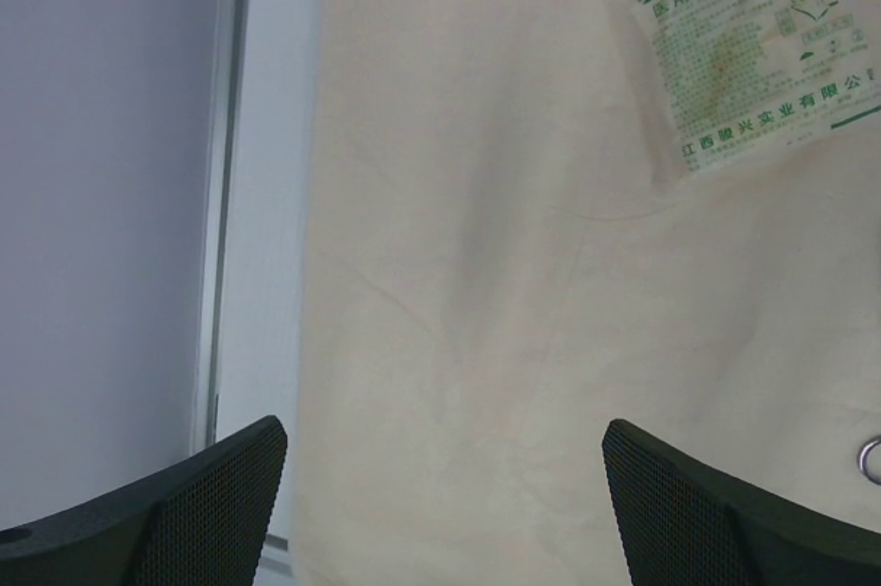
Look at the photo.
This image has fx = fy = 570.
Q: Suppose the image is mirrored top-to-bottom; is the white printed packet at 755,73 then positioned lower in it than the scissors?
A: yes
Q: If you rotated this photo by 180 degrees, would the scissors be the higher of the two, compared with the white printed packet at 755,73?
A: yes
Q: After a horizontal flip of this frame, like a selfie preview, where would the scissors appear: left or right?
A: left
